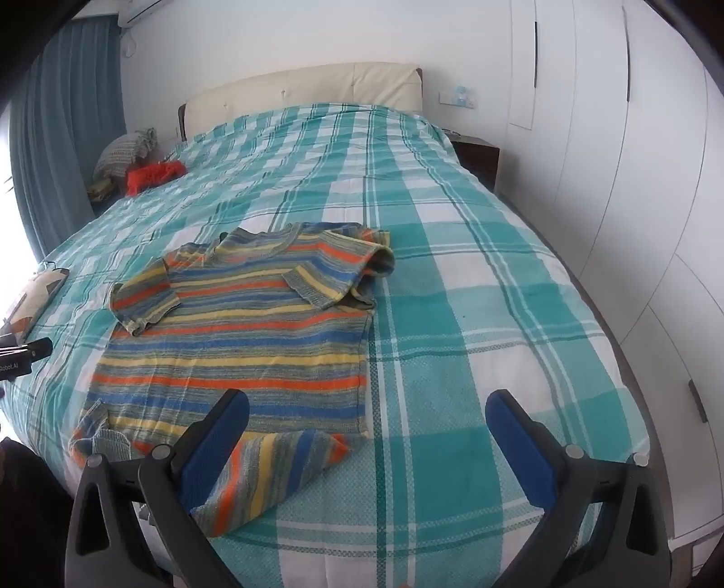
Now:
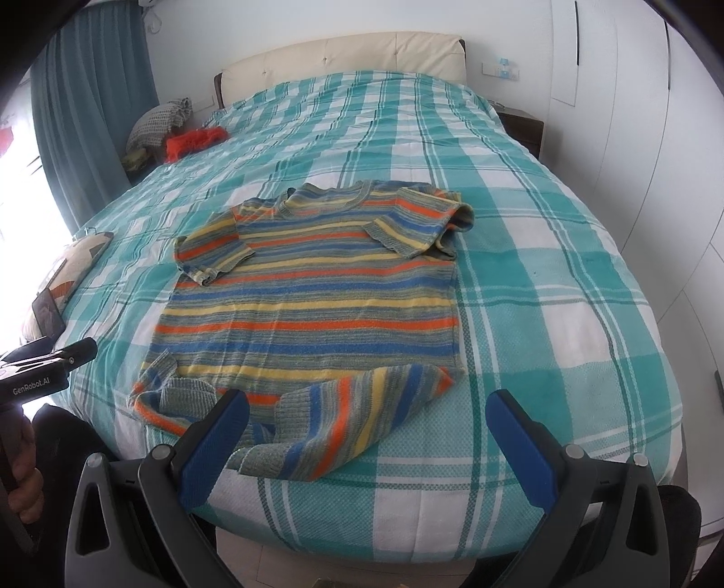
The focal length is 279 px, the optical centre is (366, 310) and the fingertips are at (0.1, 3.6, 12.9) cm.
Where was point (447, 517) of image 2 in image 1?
[356, 581]
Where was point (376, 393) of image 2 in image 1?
[264, 461]
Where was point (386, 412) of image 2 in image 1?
[278, 479]
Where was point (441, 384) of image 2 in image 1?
[335, 452]
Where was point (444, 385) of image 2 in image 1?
[339, 452]
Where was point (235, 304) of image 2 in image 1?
[157, 357]
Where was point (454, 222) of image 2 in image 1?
[373, 267]
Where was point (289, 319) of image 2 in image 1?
[201, 376]
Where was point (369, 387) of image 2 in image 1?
[256, 455]
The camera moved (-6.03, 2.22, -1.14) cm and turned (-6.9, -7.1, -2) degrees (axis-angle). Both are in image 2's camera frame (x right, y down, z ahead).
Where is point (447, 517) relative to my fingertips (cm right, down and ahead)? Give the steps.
Match in image 1: (356, 581)
Lens distortion: too large to triangulate
Depth by eye ~ 16.5 cm
Right of the camera ~ 6.3 cm
Down from the camera ~ 16.2 cm
Offset = (right, down, depth) - fingertips = (6.3, 16.2, 16.5) - (0.1, 3.6, 12.9) = (6.2, 12.6, 3.6) cm
Between the fingers? no
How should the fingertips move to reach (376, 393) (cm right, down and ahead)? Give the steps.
Match in image 1: (264, 461)
Lens distortion: too large to triangulate
Depth by eye ~ 19.6 cm
Right of the camera ~ 0.8 cm
Down from the camera ~ 6.1 cm
Offset = (right, down, depth) - fingertips = (0.8, 6.1, 19.6) - (0.1, 3.6, 12.9) = (0.7, 2.5, 6.7) cm
Between the fingers? no
